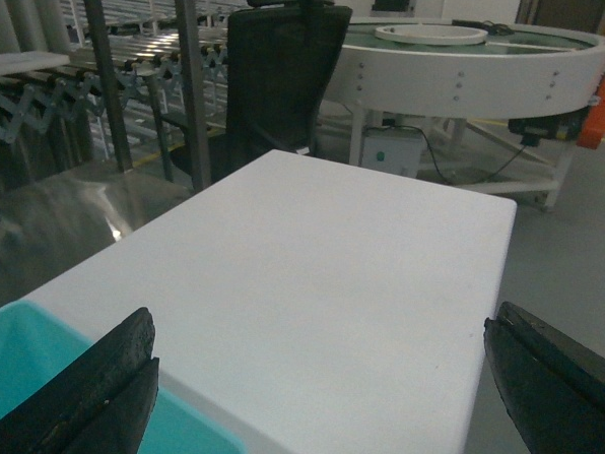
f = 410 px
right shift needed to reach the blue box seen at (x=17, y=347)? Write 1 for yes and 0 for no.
0

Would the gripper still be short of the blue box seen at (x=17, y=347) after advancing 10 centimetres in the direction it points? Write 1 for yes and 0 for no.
1

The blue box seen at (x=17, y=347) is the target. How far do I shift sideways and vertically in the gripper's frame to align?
left by 21.9 centimetres, then down by 17.6 centimetres

